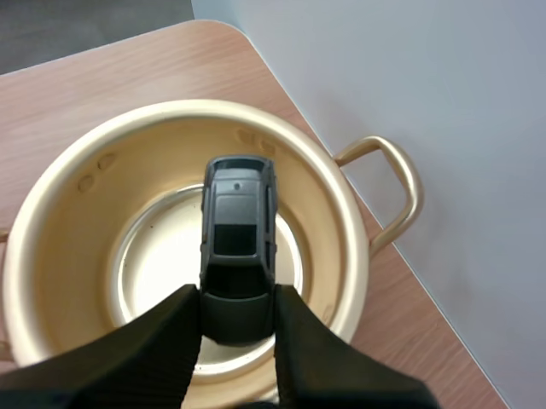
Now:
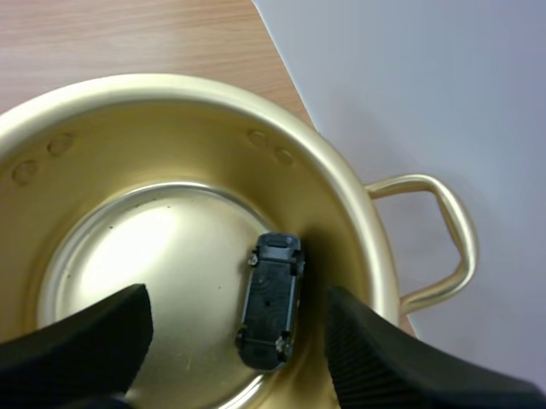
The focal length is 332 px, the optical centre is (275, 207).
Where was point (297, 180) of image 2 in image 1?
[285, 164]
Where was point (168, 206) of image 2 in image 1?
[194, 205]
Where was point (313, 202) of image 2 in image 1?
[300, 179]
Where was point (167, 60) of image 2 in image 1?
[182, 94]
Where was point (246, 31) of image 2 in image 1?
[242, 59]
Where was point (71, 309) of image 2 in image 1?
[129, 289]
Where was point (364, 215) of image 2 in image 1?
[331, 176]
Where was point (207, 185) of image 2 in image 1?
hidden
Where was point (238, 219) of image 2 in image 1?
hidden
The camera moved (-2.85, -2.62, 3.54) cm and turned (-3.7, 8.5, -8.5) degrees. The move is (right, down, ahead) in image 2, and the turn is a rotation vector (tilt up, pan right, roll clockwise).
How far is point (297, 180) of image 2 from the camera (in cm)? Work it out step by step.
In image 1: (285, 164)
Lens distortion: small
Without the rotation = (285, 164) rotated by (3.7, -8.5, 8.5) degrees = (244, 140)
Parallax in x = 244 − 297 = -53 px
Pixels from centre = 244 − 275 = -31 px
Depth = (focal length × move right − pixels from centre × move ahead) / parallax = (332 × (-2.85) − (-31) × 3.54) / (-53) = (-946.2 − (-109.74)) / (-53) = -836.46 / (-53) = 15.8 cm
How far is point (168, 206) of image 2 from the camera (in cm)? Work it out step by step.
In image 1: (194, 205)
Lens distortion: small
Without the rotation = (194, 205) rotated by (3.7, -8.5, 8.5) degrees = (142, 167)
Parallax in y = 167 − 206 = -39 px
Pixels from centre = 167 − 207 = -40 px
Depth = (focal length × move down − pixels from centre × move ahead) / parallax = (332 × (-2.62) − (-40) × 3.54) / (-39) = (-869.84 − (-141.6)) / (-39) = -728.24 / (-39) = 18.7 cm
